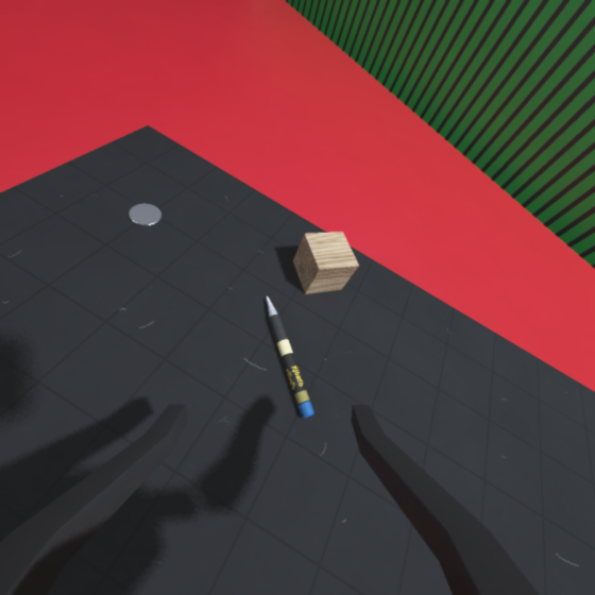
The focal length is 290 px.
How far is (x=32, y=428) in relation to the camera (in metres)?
0.155

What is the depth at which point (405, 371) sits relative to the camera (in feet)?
0.778

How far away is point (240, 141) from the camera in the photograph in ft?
1.107

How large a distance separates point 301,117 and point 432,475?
0.432 metres

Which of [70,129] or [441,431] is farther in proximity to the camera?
[70,129]

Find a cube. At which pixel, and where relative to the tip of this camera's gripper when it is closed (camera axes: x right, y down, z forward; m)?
[324,261], offset (0.034, -0.082, 0.087)

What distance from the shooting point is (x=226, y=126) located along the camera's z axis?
0.345 metres

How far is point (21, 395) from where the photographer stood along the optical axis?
161mm

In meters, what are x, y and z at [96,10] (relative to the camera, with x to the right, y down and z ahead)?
(-0.277, -0.395, 0.403)

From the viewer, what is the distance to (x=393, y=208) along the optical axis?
0.352m

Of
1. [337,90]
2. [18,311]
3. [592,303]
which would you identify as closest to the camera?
[18,311]

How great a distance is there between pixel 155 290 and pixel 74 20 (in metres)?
0.424

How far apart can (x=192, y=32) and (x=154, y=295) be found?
47.3 cm

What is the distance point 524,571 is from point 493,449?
0.068 meters

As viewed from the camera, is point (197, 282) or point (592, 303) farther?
point (592, 303)

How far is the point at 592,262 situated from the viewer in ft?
1.466

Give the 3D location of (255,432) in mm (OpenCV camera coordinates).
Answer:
(-26, 85, 183)

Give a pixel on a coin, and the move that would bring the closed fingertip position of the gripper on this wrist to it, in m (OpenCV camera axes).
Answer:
[145,215], offset (-0.114, -0.123, 0.105)

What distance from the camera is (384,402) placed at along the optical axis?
0.218m

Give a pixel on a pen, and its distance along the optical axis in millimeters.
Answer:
[290,362], 205 millimeters
